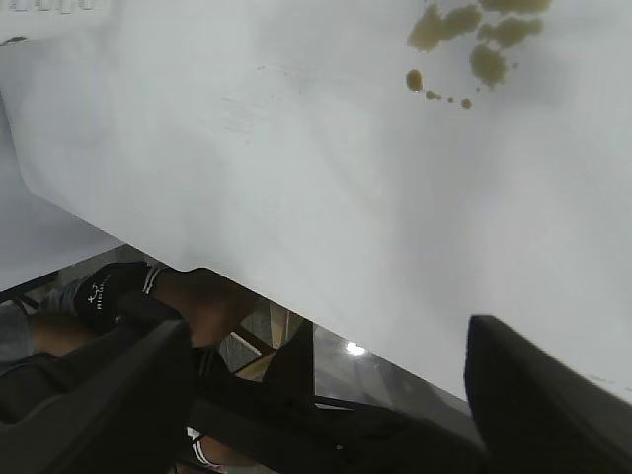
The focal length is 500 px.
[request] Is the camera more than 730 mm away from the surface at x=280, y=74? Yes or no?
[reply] No.
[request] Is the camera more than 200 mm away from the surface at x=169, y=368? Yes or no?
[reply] No.
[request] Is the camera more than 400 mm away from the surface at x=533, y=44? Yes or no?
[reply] No.
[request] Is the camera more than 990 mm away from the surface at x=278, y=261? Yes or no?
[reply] No.
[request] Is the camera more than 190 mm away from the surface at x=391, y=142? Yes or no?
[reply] Yes.
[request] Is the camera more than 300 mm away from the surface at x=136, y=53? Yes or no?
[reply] Yes.
